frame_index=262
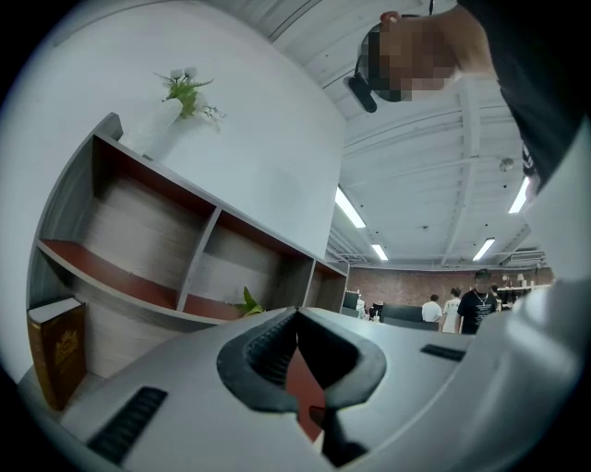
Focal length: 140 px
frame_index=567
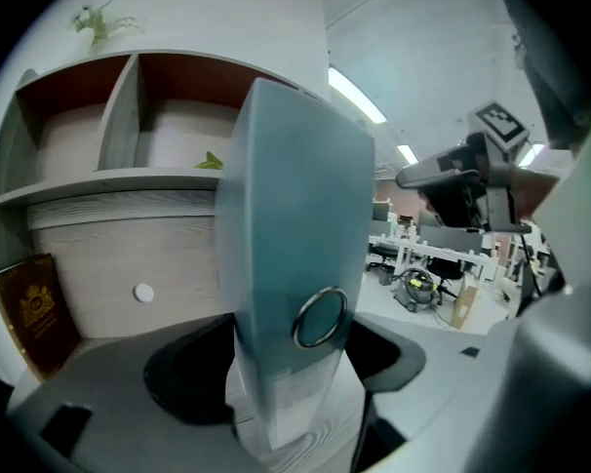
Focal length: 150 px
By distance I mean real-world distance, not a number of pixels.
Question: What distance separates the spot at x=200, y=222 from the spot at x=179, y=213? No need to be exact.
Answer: 5 cm

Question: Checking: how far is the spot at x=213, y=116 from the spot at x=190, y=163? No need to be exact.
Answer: 12 cm

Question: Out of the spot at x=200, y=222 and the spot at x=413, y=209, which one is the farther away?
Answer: the spot at x=413, y=209

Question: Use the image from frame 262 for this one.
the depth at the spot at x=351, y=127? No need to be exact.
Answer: 125 cm

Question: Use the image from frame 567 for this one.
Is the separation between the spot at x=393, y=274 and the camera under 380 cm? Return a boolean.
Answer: true

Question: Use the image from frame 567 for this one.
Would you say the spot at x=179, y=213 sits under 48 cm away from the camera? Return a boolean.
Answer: true

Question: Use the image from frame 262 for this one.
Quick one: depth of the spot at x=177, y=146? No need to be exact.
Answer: 27 cm

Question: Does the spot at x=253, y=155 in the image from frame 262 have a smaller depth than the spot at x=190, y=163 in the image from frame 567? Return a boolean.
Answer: false

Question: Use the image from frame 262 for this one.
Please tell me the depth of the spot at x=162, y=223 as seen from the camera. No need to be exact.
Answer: 25 cm

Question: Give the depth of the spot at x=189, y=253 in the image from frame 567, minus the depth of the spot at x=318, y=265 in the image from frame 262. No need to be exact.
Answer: -22 cm

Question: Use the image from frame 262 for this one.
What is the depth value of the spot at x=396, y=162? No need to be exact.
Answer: 142 cm

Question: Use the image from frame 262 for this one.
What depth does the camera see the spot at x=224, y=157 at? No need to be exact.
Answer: 37 cm

